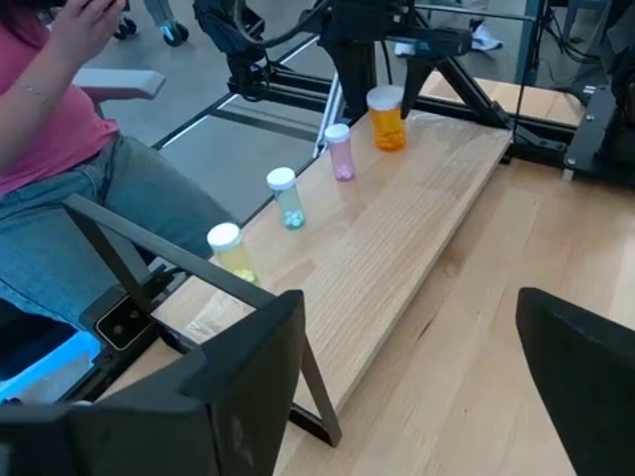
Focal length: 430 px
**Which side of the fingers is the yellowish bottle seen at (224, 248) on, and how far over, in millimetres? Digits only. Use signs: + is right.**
-143

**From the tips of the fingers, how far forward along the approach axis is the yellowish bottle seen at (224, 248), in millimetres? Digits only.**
234

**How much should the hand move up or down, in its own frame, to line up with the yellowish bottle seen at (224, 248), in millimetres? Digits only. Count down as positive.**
79

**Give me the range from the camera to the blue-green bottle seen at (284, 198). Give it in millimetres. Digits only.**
417

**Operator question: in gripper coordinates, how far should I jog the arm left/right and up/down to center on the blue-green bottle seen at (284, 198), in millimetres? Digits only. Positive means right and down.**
-107, 55

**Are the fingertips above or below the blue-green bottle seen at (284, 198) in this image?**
below

